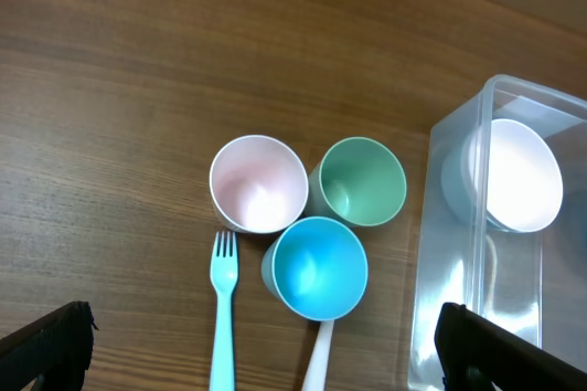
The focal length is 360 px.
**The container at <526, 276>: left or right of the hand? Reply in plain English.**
With the gripper as reference, the container at <526, 276> sits to the right.

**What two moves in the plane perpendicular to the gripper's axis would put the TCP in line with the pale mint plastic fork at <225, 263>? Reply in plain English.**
The alignment correction needed for the pale mint plastic fork at <225, 263> in the gripper's own frame is 38 mm left and 129 mm down.

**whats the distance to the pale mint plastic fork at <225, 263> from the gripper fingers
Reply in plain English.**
The distance separating the pale mint plastic fork at <225, 263> from the fingertips is 237 mm.

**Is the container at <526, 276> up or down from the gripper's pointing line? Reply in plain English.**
In the tool frame, the vertical direction toward the container at <526, 276> is down.

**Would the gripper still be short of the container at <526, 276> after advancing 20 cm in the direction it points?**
yes

